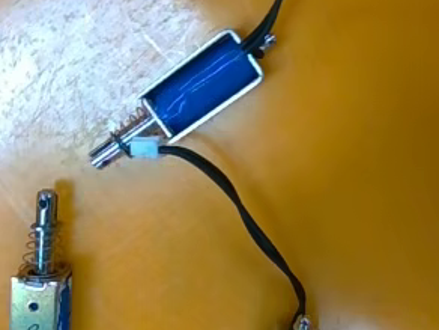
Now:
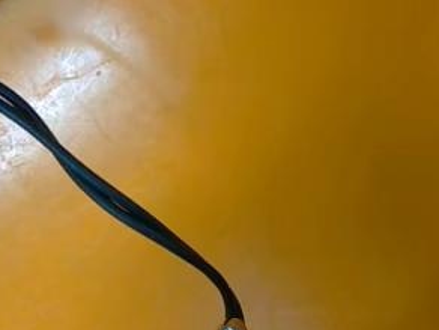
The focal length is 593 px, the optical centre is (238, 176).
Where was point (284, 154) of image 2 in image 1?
[432, 240]
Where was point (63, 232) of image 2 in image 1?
[247, 289]
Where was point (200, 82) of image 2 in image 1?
[372, 180]
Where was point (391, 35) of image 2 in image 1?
out of view
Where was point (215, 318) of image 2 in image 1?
out of view
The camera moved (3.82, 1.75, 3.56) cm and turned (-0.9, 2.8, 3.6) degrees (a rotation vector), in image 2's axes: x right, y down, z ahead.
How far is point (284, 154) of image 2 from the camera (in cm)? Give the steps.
In image 1: (432, 240)
Lens distortion: small
Corrected for the turn = (432, 240) rotated by (0.9, -2.8, -3.6) degrees = (403, 219)
Disparity in x = 403 - 284 = 119 px
Pixels from centre = 403 - 238 = 165 px
Depth = (focal length * move right - pixels from centre * move ahead) / disparity = (593 * 3.82 - 165 * 3.56) / 119 = (2265.26 - 587.4) / 119 = 1677.86 / 119 = 14.1 cm
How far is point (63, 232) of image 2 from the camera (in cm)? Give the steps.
In image 1: (247, 289)
Lens distortion: small
Corrected for the turn = (247, 289) rotated by (0.9, -2.8, -3.6) degrees = (225, 280)
Disparity in x = 225 - 63 = 162 px
Pixels from centre = 225 - 238 = -13 px
Depth = (focal length * move right - pixels from centre * move ahead) / disparity = (593 * 3.82 - (-13) * 3.56) / 162 = (2265.26 - (-46.28)) / 162 = 2311.54 / 162 = 14.3 cm
